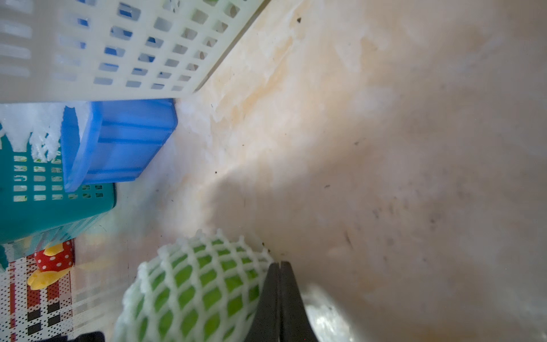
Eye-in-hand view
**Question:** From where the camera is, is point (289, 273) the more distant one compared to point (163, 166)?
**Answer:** No

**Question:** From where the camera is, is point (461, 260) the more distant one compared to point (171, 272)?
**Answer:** No

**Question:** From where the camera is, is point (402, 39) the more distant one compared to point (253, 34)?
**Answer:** No

